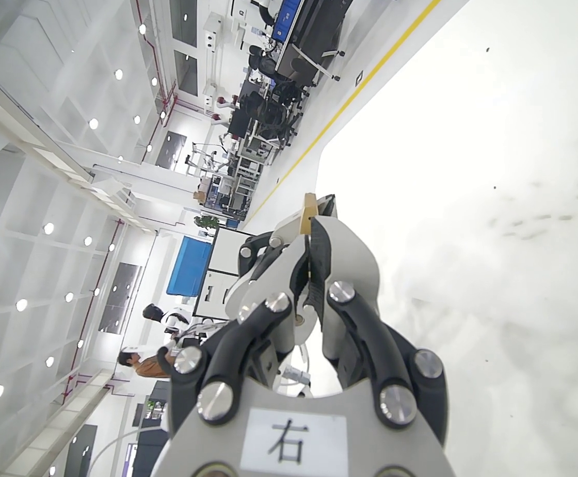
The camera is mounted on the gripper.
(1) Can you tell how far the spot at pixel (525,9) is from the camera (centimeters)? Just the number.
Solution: 21.7
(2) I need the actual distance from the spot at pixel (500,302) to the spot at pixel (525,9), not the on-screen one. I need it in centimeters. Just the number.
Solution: 30.5
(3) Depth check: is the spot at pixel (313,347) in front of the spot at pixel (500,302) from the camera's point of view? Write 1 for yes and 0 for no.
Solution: 0
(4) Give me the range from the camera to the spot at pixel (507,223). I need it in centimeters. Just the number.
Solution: 20.8
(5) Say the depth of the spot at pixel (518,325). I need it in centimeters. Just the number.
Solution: 18.4
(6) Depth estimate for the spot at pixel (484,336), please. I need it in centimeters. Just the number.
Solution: 21.0
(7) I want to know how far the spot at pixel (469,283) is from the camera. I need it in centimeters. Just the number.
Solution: 23.3
